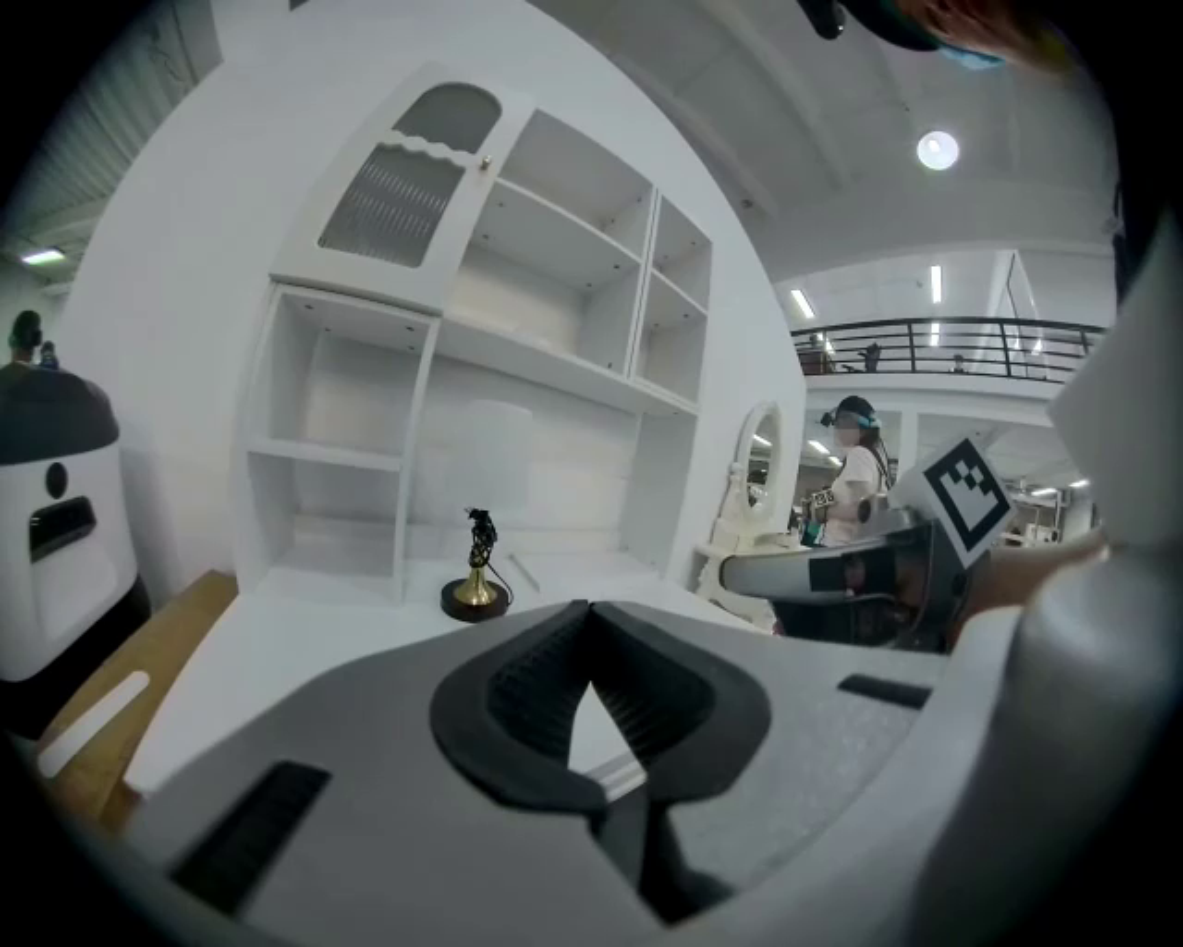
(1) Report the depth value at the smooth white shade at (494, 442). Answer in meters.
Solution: roughly 0.425m
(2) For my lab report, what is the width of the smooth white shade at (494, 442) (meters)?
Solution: roughly 0.124m
